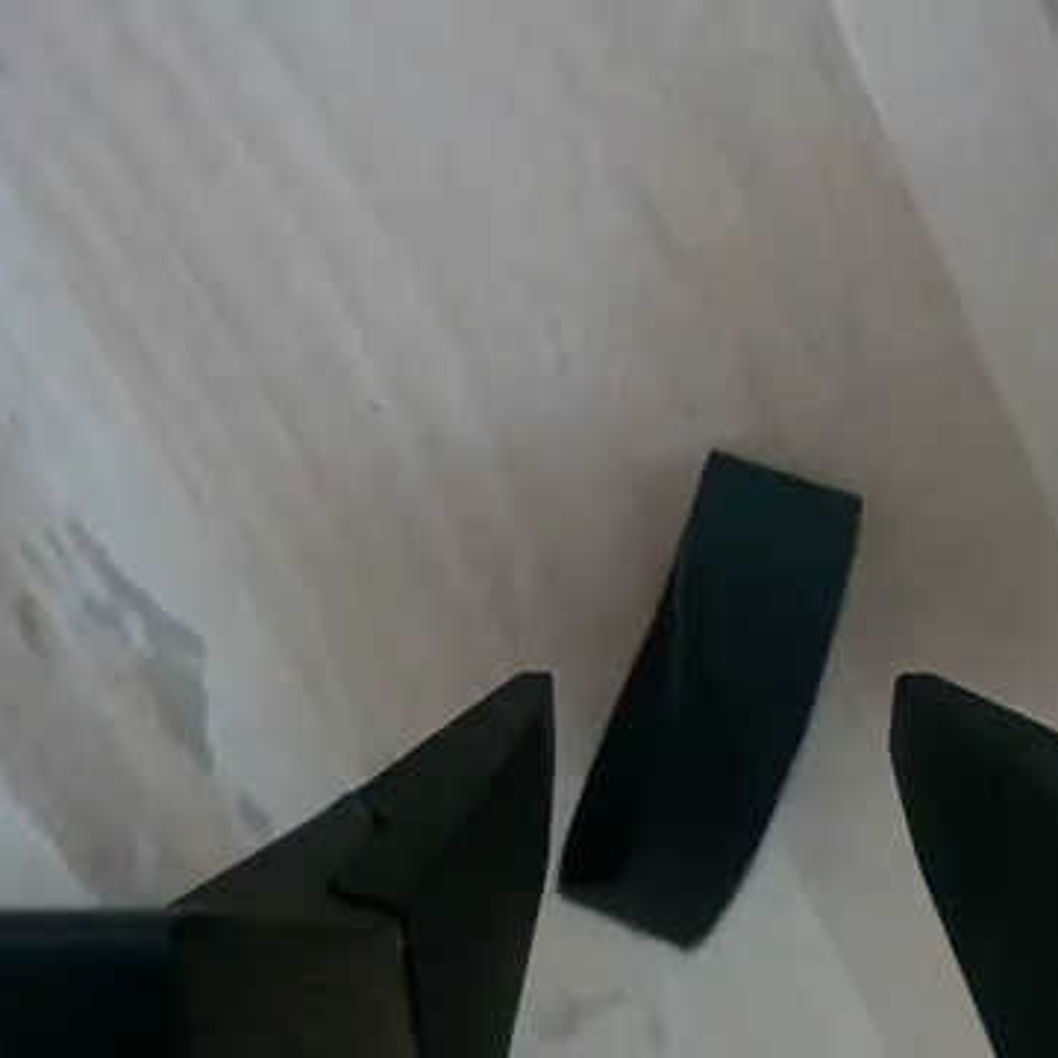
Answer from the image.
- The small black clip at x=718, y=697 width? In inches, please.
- Probably around 0.8 in.
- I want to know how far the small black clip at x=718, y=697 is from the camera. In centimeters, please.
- Roughly 10.7 cm from the viewpoint.
